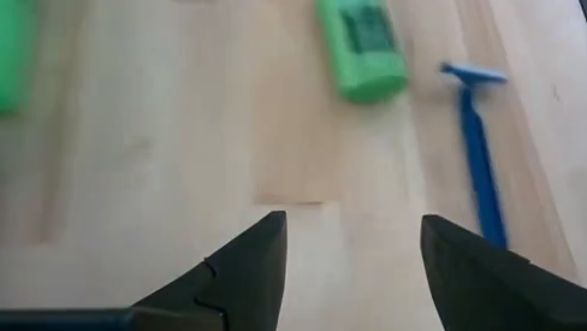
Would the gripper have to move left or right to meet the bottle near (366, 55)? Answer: Right
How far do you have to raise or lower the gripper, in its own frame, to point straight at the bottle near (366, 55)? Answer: 1.5 in up
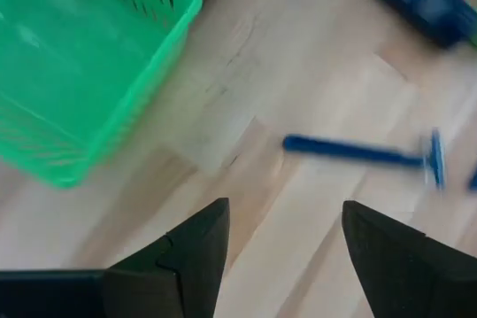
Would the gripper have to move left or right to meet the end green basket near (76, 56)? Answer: Left
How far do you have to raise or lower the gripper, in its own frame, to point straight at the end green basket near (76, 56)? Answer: 2.2 in up
